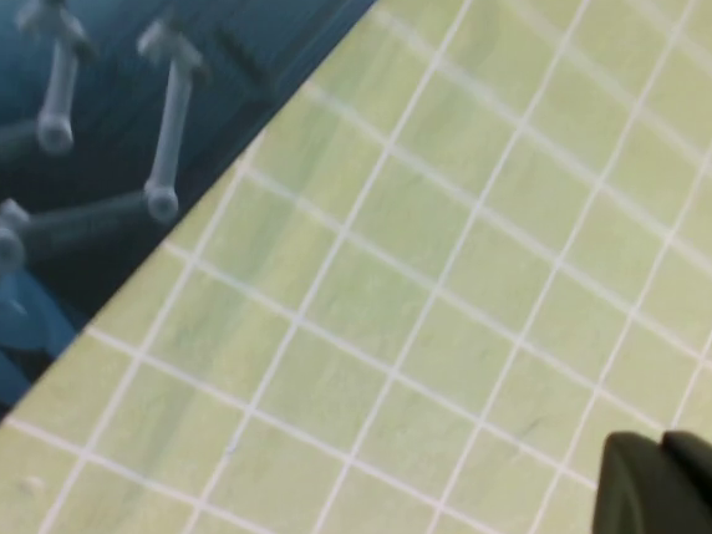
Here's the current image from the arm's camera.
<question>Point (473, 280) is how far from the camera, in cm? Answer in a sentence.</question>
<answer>Relative to the camera, point (473, 280) sits at a depth of 32.6 cm.</answer>
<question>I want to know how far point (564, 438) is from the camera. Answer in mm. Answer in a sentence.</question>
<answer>Point (564, 438) appears at a camera distance of 346 mm.</answer>
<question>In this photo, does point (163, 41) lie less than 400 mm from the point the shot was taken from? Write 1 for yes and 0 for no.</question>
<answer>1</answer>
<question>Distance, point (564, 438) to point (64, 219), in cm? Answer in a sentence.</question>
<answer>distance from point (564, 438) to point (64, 219) is roughly 23.3 cm</answer>
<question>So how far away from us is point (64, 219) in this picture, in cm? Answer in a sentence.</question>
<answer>In camera coordinates, point (64, 219) has a depth of 26.5 cm.</answer>
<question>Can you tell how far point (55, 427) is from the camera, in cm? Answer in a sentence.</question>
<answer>Point (55, 427) is at a depth of 26.9 cm.</answer>
